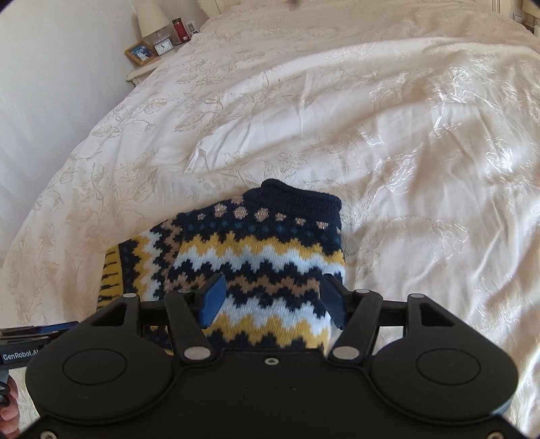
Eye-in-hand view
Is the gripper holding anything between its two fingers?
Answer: No, nothing appears to be gripped between the fingers.
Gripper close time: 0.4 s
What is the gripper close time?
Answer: The gripper close time is 0.4 s.
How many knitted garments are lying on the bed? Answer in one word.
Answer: One
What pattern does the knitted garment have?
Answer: It has wavy zigzag bands in dark navy, yellow, grey and brown.
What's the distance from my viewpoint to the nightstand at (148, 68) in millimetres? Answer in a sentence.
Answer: It's 1200 mm away.
